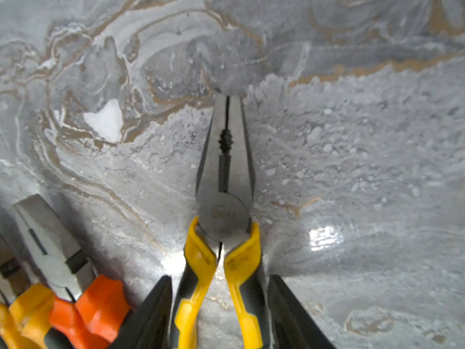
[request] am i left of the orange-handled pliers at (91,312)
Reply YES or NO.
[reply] NO
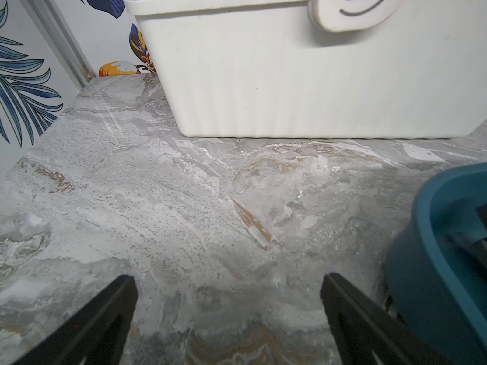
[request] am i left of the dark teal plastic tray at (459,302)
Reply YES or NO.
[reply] YES
